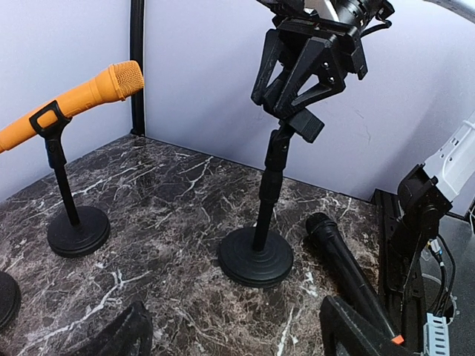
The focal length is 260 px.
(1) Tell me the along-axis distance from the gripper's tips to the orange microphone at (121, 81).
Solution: 8.7 inches
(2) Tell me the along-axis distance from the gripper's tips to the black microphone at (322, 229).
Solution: 9.4 inches
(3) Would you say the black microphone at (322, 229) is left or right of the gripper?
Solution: Right
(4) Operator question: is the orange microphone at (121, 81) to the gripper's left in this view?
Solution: Yes
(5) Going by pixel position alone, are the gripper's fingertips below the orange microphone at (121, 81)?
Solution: Yes
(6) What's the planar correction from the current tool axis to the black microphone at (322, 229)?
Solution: Right: 5.3 inches and down: 5.1 inches
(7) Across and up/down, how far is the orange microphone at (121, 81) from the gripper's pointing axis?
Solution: Left: 5.1 inches and up: 3.3 inches
